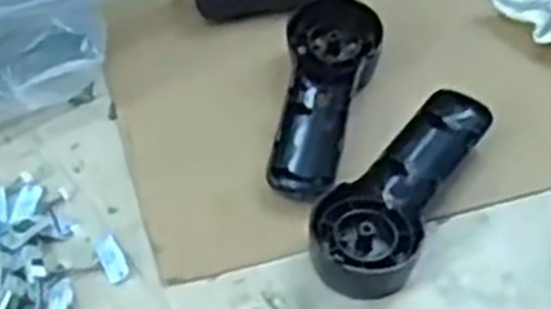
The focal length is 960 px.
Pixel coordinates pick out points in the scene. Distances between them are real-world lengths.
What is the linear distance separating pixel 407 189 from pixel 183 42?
0.650ft

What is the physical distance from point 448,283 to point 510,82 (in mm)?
163

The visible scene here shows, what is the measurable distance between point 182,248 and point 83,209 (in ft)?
0.21

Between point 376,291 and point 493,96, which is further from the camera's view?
point 493,96

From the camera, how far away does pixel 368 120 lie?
58.5 cm

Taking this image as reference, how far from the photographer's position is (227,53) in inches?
25.03

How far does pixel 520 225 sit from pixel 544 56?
14.1 cm

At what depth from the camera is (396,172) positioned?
554 millimetres

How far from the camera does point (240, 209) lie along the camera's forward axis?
55.5cm

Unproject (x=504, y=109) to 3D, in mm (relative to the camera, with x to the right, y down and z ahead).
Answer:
(144, -28, 599)

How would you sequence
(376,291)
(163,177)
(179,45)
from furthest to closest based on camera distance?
1. (179,45)
2. (163,177)
3. (376,291)

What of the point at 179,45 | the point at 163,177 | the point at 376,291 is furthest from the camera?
the point at 179,45

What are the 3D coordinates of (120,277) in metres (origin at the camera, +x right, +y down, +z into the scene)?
(-0.084, 0.067, 0.527)

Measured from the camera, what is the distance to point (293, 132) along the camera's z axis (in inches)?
22.76

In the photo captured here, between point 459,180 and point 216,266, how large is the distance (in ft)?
0.52

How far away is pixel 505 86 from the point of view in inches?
24.25

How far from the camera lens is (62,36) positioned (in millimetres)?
586

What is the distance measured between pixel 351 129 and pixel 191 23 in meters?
0.15

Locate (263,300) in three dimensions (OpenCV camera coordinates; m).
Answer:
(-0.006, 0.079, 0.513)

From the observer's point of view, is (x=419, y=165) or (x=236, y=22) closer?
(x=419, y=165)

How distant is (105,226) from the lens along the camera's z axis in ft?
1.80

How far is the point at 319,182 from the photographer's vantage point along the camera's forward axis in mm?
559
